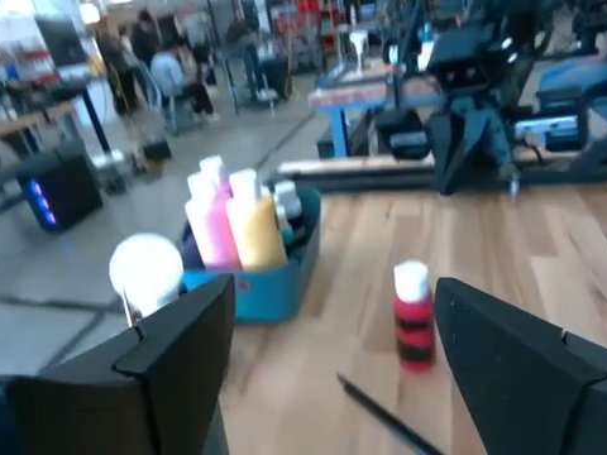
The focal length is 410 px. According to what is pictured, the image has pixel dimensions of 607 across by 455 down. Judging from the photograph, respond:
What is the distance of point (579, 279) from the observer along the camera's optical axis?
429 millimetres

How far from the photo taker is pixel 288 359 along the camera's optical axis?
40.1cm

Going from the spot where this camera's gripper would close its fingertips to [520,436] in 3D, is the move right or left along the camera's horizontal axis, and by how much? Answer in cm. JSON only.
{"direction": "right", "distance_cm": 3.0}

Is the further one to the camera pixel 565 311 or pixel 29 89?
pixel 29 89

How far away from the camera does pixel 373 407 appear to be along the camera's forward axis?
332 millimetres

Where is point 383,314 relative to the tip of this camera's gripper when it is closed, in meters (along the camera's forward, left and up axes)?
(0.327, -0.076, -0.072)

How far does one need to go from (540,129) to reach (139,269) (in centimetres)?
36.6

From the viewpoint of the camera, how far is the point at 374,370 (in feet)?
1.214

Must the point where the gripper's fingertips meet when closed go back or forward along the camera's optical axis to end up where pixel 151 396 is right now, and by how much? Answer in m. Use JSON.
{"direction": "back", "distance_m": 0.050}

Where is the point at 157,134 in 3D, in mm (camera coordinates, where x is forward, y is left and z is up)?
(4816, 1724, 1097)

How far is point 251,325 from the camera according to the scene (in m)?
0.457

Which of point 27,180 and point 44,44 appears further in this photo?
point 44,44

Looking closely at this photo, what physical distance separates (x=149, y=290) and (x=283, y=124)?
15.560ft

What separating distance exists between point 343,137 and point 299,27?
4.063 m

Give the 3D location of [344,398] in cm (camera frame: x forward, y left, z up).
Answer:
(34.9, -3.5, -14.7)

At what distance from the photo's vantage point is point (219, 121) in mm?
5390

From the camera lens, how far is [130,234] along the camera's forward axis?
2978 mm

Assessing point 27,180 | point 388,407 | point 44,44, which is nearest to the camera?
point 388,407

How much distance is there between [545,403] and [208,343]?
0.062 m

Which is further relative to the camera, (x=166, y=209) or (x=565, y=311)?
(x=166, y=209)

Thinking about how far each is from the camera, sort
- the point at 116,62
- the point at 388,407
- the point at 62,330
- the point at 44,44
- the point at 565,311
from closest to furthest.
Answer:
the point at 388,407 < the point at 565,311 < the point at 62,330 < the point at 44,44 < the point at 116,62

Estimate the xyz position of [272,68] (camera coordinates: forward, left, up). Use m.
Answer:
(5.400, 0.410, 2.092)

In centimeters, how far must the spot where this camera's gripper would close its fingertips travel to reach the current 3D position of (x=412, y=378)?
28.4

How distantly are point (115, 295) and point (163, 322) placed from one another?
7.949ft

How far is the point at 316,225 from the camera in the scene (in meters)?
0.541

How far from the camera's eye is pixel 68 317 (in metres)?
2.136
